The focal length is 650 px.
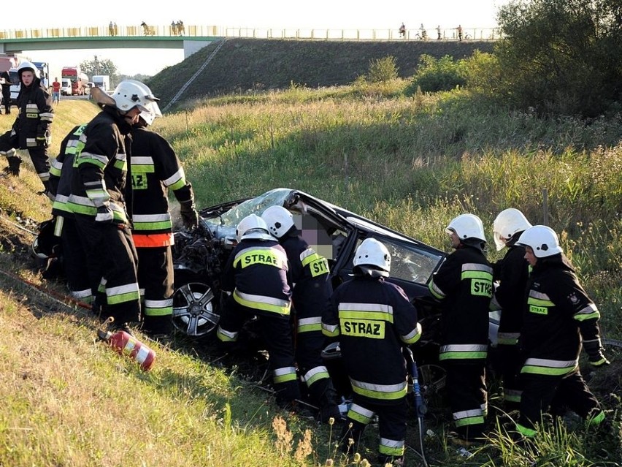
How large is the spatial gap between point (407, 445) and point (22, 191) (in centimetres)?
646

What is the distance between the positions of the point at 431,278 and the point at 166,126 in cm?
2035

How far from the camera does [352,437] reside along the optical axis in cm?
479

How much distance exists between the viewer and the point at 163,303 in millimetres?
5312

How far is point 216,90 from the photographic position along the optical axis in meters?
52.1

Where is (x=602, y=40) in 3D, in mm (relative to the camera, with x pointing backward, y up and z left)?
(-19031, 5639, -8533)

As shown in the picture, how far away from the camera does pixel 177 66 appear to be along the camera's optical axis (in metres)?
62.2

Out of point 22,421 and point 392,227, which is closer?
point 22,421

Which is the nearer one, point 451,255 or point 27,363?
point 27,363

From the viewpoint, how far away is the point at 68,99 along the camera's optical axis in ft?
133

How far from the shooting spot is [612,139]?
1375 centimetres

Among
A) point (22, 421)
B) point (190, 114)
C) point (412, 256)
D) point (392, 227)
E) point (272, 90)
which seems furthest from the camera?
point (272, 90)

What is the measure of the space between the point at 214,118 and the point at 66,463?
63.6 ft

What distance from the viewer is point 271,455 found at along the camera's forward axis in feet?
12.2

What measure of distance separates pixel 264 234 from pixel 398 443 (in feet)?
6.12

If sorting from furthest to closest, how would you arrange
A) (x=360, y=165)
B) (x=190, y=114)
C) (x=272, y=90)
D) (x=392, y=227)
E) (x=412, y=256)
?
1. (x=272, y=90)
2. (x=190, y=114)
3. (x=360, y=165)
4. (x=392, y=227)
5. (x=412, y=256)

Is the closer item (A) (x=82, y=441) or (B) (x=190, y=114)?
(A) (x=82, y=441)

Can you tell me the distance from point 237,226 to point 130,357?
1.54 metres

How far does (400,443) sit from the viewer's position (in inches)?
184

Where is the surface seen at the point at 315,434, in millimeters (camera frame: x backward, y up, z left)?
(-4707, -1453, -29)

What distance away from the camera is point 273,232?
5406mm

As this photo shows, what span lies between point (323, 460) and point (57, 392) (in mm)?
1879

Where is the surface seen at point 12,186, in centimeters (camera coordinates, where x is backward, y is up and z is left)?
(-877, 63, 403)
